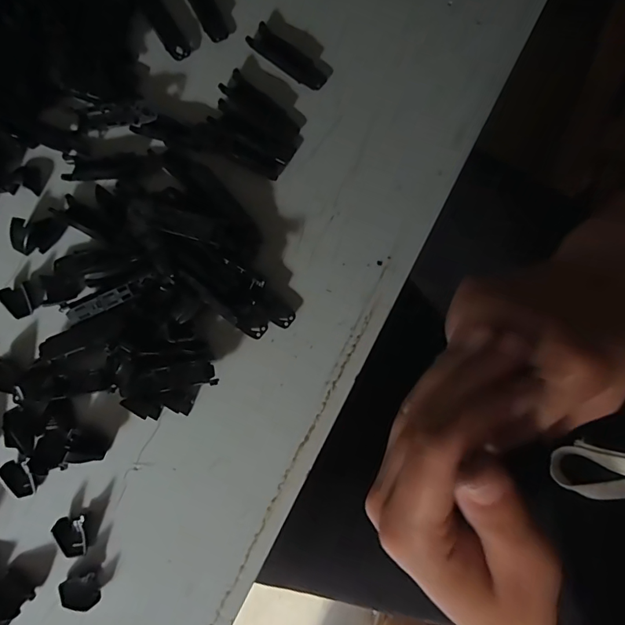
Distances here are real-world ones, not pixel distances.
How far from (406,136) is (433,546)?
26.3 cm

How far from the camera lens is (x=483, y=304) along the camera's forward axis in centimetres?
20.0

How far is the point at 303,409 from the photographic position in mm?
279

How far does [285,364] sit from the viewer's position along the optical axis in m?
0.282

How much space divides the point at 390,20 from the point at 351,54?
0.042m

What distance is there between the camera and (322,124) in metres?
0.311

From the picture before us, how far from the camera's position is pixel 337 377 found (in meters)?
0.283

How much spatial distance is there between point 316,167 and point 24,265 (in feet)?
0.696

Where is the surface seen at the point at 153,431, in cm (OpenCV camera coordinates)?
(-10.1, 7.5, 26.8)

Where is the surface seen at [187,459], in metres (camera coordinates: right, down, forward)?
(-0.079, 0.092, 0.268)

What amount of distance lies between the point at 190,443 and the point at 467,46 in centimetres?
34.6

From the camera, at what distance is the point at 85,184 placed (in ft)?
0.949

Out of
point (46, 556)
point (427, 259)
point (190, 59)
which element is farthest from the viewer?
point (427, 259)

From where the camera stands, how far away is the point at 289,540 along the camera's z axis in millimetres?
416

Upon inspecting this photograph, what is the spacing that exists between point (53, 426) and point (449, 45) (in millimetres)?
381

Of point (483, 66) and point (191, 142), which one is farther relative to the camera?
point (483, 66)

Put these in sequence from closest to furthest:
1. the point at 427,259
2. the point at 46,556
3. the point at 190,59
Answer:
the point at 46,556
the point at 190,59
the point at 427,259

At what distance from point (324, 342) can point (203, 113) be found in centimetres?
18.2

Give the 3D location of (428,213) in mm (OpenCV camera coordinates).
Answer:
(78, -68, 306)

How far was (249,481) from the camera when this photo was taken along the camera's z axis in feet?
0.885

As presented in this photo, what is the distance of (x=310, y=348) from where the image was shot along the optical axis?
0.285 m

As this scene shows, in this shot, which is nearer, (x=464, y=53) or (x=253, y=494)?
(x=253, y=494)

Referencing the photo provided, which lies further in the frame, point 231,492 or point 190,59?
point 190,59
